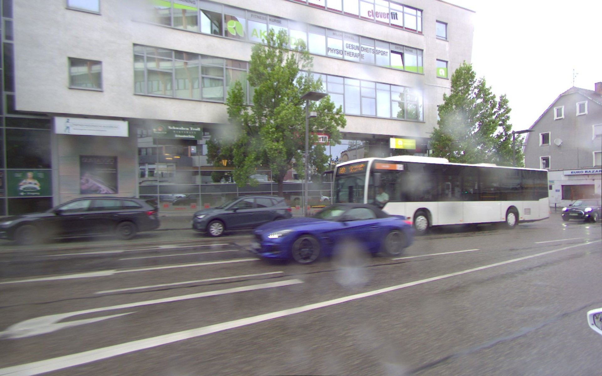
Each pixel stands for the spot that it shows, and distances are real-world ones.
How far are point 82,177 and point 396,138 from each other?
2377cm

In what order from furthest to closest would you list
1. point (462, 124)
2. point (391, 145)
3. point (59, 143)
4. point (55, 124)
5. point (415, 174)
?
point (391, 145), point (462, 124), point (59, 143), point (55, 124), point (415, 174)

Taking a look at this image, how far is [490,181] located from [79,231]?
1882 cm

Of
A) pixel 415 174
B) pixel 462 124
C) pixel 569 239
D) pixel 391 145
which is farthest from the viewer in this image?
pixel 391 145

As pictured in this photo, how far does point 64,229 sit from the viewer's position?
33.1ft

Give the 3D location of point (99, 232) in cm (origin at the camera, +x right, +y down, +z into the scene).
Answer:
(-697, 137, 1056)

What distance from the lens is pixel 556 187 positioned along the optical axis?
3490 cm

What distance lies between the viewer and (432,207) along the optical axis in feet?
41.1

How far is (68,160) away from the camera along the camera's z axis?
18.6m

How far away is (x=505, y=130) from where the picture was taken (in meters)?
25.2

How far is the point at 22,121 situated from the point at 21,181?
5.09 meters

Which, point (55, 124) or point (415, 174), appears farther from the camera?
point (55, 124)

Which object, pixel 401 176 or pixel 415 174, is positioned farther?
pixel 415 174

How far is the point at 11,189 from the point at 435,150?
29.0m

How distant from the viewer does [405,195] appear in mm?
11720

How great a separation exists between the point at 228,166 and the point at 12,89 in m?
12.2

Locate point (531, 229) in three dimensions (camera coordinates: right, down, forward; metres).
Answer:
(9.61, 1.61, 13.01)

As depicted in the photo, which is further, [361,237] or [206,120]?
[206,120]

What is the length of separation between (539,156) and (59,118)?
161 feet

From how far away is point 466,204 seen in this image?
1329 centimetres

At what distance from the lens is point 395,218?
791cm

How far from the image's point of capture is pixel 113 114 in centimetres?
1848

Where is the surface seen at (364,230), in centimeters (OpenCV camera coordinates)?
(147, 92, 740)
